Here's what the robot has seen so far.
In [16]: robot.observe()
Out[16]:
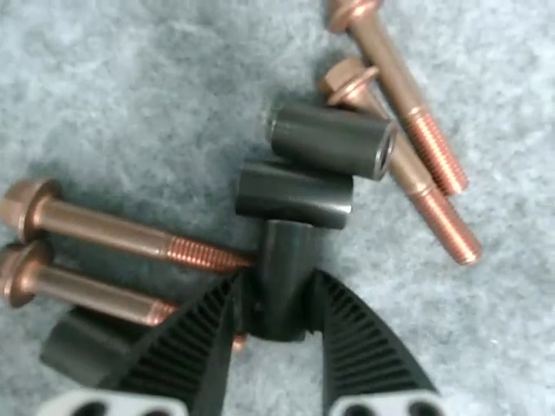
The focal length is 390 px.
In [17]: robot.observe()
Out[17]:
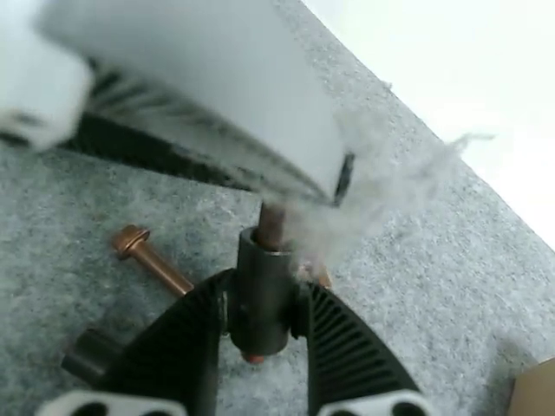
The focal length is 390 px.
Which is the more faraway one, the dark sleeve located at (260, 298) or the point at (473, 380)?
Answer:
the point at (473, 380)
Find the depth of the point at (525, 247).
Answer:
about 392 millimetres
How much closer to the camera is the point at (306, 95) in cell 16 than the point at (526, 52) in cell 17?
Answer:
258 millimetres
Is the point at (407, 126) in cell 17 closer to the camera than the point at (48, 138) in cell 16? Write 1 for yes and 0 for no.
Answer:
0
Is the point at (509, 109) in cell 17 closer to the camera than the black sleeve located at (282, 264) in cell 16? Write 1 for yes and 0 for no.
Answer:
0
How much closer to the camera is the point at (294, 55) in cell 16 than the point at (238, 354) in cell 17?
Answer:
76 millimetres
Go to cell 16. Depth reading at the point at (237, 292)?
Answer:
about 105 millimetres
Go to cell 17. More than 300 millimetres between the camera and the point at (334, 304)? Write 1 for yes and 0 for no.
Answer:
0
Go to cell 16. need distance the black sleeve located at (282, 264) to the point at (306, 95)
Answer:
about 50 millimetres
